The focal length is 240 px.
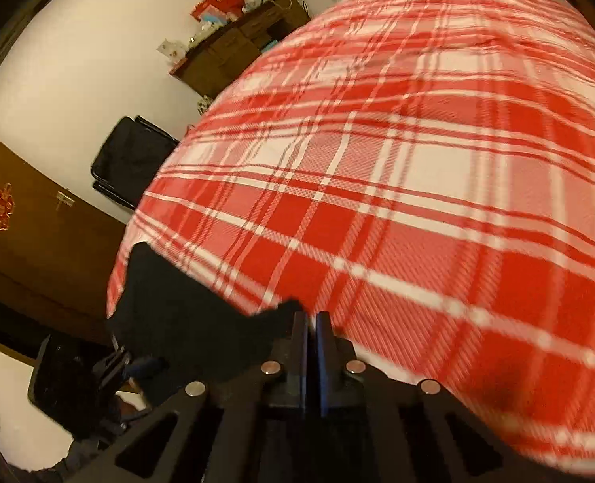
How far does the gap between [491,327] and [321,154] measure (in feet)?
0.536

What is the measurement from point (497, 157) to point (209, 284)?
22.6cm

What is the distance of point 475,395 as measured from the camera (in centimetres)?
6.6

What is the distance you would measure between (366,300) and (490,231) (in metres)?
0.074

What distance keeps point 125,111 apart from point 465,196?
2.097 meters

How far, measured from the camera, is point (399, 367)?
93 millimetres

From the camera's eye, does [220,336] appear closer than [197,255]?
Yes

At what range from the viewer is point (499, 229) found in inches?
3.50

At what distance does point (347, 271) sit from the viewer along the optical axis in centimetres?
13.0

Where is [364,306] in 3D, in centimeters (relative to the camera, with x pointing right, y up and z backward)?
(3.3, -3.3, -11.6)

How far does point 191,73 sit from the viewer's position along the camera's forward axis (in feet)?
4.576

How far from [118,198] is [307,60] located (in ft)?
5.769

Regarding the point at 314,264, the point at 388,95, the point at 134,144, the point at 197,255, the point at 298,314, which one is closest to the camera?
the point at 298,314

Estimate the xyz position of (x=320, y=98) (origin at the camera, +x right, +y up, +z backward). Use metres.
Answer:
(0.023, 0.152, -0.225)

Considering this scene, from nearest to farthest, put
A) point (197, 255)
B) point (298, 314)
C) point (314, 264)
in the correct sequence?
1. point (298, 314)
2. point (314, 264)
3. point (197, 255)

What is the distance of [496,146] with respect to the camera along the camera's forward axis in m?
0.103

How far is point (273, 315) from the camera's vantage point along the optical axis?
13.8 centimetres

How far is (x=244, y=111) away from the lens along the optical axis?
304mm

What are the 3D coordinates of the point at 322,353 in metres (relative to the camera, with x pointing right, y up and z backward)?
(0.009, -0.043, -0.086)

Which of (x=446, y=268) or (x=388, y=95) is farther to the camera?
(x=388, y=95)

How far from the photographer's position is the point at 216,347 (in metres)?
0.146

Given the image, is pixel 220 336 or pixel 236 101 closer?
pixel 220 336

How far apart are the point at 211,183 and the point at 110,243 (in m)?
1.728
